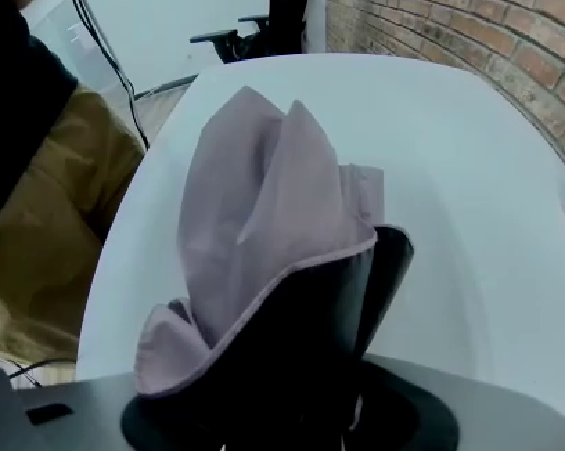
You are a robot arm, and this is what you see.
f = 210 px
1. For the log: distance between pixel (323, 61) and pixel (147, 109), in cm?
Close to 246.3 centimeters.
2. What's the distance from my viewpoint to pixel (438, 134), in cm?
About 19.4 centimeters from the camera.
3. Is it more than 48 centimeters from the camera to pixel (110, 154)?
no
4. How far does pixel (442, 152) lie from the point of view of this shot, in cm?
Somewhere near 17.7 centimeters.
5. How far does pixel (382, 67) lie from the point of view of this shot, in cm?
About 31.0 centimeters from the camera.
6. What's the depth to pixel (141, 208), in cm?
17.4 centimeters, roughly.
